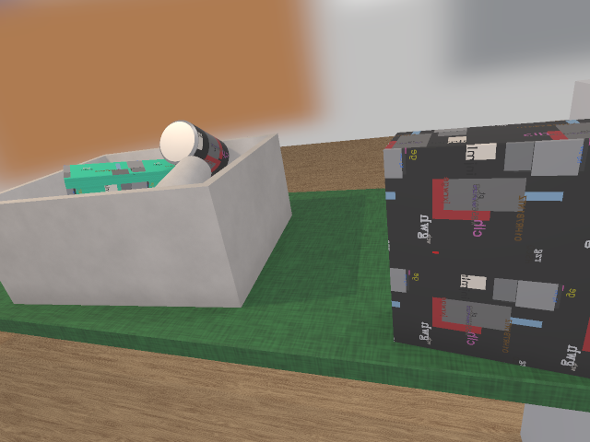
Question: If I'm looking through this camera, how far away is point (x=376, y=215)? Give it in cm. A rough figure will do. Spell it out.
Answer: sixty-five centimetres

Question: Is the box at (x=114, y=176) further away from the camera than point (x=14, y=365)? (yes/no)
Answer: no

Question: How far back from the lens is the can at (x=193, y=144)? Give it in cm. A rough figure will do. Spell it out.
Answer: fifty-five centimetres

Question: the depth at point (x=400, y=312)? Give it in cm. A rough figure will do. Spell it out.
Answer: thirty-four centimetres

